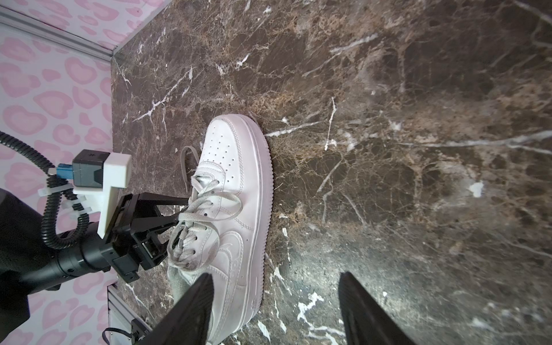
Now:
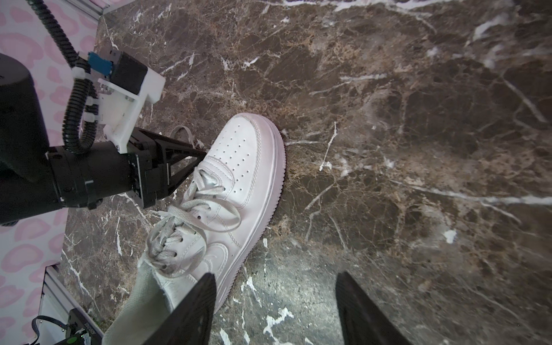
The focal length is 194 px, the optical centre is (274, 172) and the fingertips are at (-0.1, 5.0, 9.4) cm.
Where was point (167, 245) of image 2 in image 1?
[185, 246]
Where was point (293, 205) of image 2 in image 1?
[305, 190]
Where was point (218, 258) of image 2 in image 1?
[233, 245]
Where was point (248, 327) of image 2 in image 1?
[282, 316]
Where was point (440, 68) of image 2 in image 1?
[434, 10]
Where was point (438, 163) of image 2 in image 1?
[449, 113]
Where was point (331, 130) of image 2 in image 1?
[330, 106]
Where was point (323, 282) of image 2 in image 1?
[348, 261]
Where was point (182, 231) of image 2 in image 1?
[195, 229]
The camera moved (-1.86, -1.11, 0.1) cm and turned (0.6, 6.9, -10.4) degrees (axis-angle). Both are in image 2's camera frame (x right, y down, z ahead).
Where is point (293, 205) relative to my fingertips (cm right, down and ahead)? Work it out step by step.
In image 1: (305, 190)
Lens distortion: small
Without the rotation = (305, 190) rotated by (-0.6, -6.9, 10.4) degrees = (278, 195)
Shift in x = 278 - 293 = -15 px
Pixels from centre = 278 - 274 = 4 px
Depth = (focal length * move right - pixels from centre * move ahead) / shift = (194 * (-1.86) - 4 * 0.1) / (-15) = (-360.84 - 0.4) / (-15) = -361.24 / (-15) = 24.1 cm
Right of the camera ≈ 2.4 cm
Down from the camera ≈ 3.8 cm
Offset = (right, down, depth) - fingertips = (2.4, 3.8, 24.1) - (-0.1, 5.0, 9.4) = (2.5, -1.2, 14.7) cm
Would the fingertips close on that exact spot? no
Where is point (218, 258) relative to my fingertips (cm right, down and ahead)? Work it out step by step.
In image 1: (233, 245)
Lens distortion: small, but non-square pixels can throw off triangulation
Estimated depth ≈ 21.4 cm
Right of the camera ≈ -6.3 cm
Down from the camera ≈ 8.8 cm
Offset = (right, down, depth) - fingertips = (-6.3, 8.8, 21.4) - (-0.1, 5.0, 9.4) = (-6.2, 3.8, 12.0) cm
Would the fingertips close on that exact spot? no
